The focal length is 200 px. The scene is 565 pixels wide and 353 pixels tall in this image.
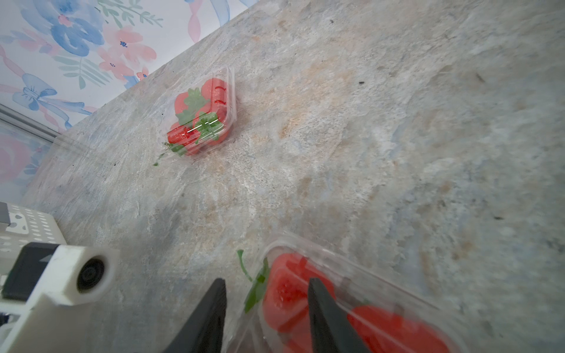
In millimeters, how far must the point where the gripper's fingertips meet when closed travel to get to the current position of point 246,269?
69

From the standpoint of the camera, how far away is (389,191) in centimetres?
13.6

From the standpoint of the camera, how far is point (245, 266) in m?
0.160

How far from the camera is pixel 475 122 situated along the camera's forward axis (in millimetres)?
130

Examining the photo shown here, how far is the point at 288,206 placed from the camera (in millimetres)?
165

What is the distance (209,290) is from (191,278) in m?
0.112

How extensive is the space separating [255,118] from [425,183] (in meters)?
0.168

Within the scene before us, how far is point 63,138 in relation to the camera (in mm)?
555

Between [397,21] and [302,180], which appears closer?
[302,180]

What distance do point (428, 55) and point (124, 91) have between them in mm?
589

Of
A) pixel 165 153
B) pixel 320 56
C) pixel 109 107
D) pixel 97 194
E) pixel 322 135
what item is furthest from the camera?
pixel 109 107

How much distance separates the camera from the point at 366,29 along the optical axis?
0.207 metres

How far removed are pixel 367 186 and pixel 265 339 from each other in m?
0.120

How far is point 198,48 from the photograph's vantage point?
38.6 centimetres

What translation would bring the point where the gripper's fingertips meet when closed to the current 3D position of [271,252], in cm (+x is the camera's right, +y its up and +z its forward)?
(0.1, -0.5, 6.0)

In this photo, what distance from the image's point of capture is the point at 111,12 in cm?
38.9

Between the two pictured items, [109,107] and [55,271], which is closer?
[55,271]

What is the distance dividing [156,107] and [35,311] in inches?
12.91

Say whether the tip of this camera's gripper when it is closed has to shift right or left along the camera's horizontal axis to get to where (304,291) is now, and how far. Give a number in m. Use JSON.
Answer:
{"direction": "right", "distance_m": 0.020}

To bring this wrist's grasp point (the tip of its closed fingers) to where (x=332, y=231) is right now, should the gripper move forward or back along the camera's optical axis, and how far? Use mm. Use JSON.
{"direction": "forward", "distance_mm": 46}

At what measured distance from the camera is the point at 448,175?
4.91 inches

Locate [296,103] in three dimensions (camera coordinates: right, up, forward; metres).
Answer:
(0.028, 0.073, 0.209)

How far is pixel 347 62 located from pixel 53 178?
648 millimetres

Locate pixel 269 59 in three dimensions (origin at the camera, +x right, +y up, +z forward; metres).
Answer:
(0.000, 0.145, 0.263)

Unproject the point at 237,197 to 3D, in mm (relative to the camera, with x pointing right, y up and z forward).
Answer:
(-32, -19, 193)

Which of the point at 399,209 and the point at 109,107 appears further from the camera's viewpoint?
the point at 109,107

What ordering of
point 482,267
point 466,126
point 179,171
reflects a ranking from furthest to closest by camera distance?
point 179,171 → point 466,126 → point 482,267
